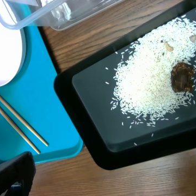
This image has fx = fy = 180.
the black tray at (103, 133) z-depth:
33.5 centimeters
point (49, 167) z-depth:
42.5 centimeters
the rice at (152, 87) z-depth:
27.3 centimeters
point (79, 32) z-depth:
29.8 centimeters
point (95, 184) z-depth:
38.7 centimeters
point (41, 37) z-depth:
31.7 centimeters
